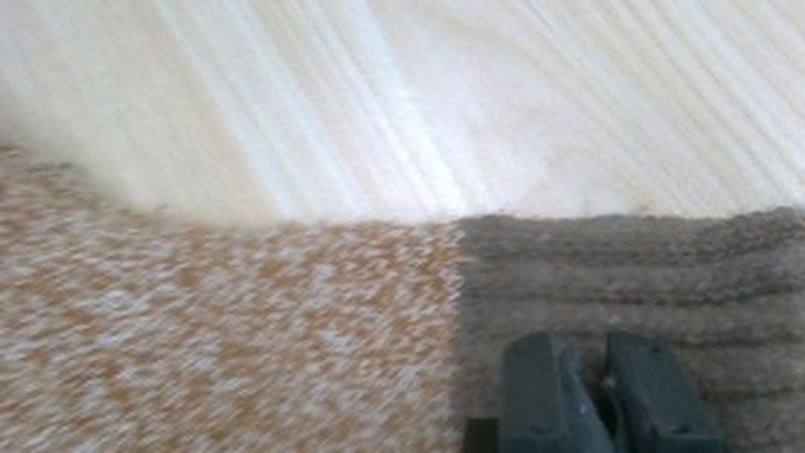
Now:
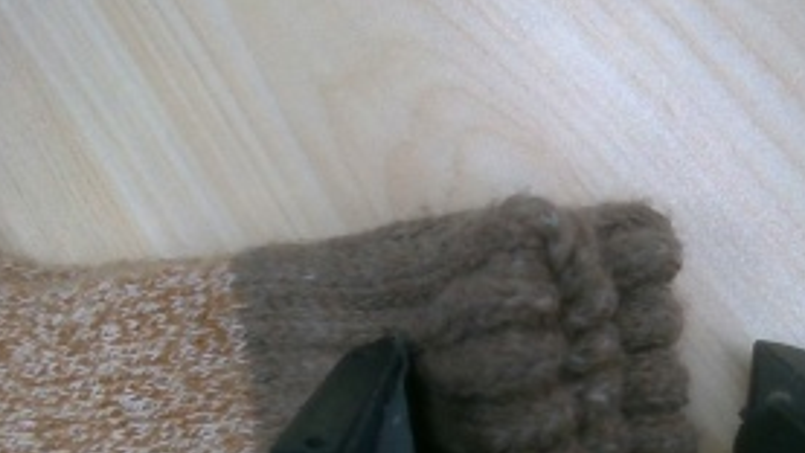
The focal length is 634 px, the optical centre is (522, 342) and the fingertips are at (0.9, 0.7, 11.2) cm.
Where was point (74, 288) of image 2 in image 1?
[272, 231]
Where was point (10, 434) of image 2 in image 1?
[187, 356]
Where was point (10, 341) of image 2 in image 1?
[198, 269]
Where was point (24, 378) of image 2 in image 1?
[213, 305]
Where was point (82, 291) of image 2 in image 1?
[287, 234]
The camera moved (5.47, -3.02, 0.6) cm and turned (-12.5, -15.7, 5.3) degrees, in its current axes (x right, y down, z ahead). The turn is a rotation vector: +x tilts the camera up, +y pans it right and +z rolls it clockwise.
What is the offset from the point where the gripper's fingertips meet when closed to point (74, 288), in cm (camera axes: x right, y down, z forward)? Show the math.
Match in image 1: (272, 231)
Lens distortion: small
With the camera's turn undone = (272, 231) rotated by (12.5, 15.7, -5.3) degrees = (434, 109)
Shift in x = 434 - 74 = 360 px
Pixels from centre = 434 - 522 = -88 px
Depth = (focal length * move right - pixels from centre * move ahead) / shift = (634 * 5.47 - (-88) * 0.6) / 360 = (3467.98 - (-52.8)) / 360 = 3520.78 / 360 = 9.8 cm
Right of the camera = (x - centre x) * depth / focal length = (74 - 522) * 9.8 / 634 = -6.9 cm
Down from the camera = (y - centre y) * depth / focal length = (288 - 342) * 9.8 / 634 = -0.8 cm
From the fingertips = (right, down, depth) - fingertips = (-6.9, -0.8, 9.8) - (0.9, 0.7, 11.2) = (-7.8, -1.5, -1.4) cm
Between the fingers? no
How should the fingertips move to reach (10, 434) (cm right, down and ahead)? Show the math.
Match in image 1: (187, 356)
Lens distortion: small
With the camera's turn undone = (187, 356) rotated by (12.5, 15.7, -5.3) degrees = (379, 242)
Shift in x = 379 - 10 = 369 px
Pixels from centre = 379 - 522 = -143 px
Depth = (focal length * move right - pixels from centre * move ahead) / shift = (634 * 5.47 - (-143) * 0.6) / 369 = (3467.98 - (-85.8)) / 369 = 3553.78 / 369 = 9.6 cm
Right of the camera = (x - centre x) * depth / focal length = (10 - 522) * 9.6 / 634 = -7.8 cm
Down from the camera = (y - centre y) * depth / focal length = (434 - 342) * 9.6 / 634 = 1.4 cm
From the fingertips = (right, down, depth) - fingertips = (-7.8, 1.4, 9.6) - (0.9, 0.7, 11.2) = (-8.7, 0.7, -1.6) cm
Between the fingers? no
